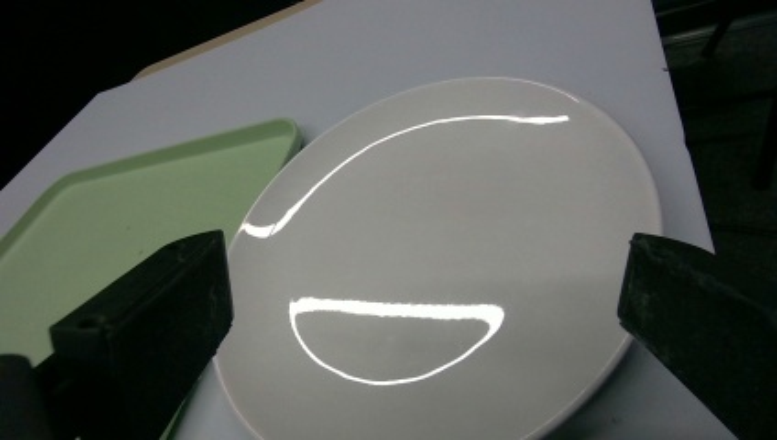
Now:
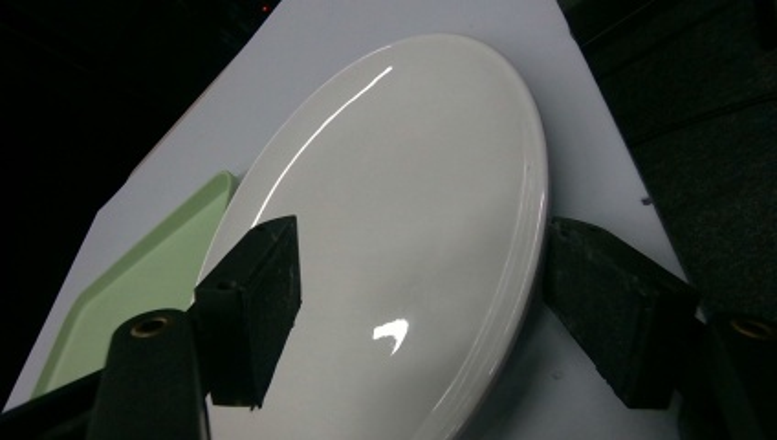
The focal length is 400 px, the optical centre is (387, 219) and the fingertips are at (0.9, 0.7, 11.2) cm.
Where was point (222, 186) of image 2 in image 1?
[282, 131]
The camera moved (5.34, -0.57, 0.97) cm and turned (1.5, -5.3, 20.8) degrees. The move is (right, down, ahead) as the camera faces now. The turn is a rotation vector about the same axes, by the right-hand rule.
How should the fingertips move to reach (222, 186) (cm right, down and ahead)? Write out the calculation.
In image 1: (282, 131)
Lens distortion: small
Without the rotation = (282, 131) rotated by (-1.5, 5.3, -20.8) degrees = (299, 179)
Parallax in x = 299 − 222 = 77 px
Pixels from centre = 299 − 387 = -88 px
Depth = (focal length × move right − pixels from centre × move ahead) ÷ parallax = (400 × 5.34 − (-88) × 0.97) ÷ 77 = (2136 − (-85.36)) ÷ 77 = 2221.36 ÷ 77 = 28.8 cm
Right of the camera = (x − centre x) × depth ÷ focal length = (222 − 387) × 28.8 ÷ 400 = -11.9 cm
Down from the camera = (y − centre y) × depth ÷ focal length = (186 − 219) × 28.8 ÷ 400 = -2.4 cm
Offset = (right, down, depth) − fingertips = (-11.9, -2.4, 28.8) − (0.9, 0.7, 11.2) = (-12.8, -3.1, 17.6) cm
If I closed now, would that point be between the fingertips? no
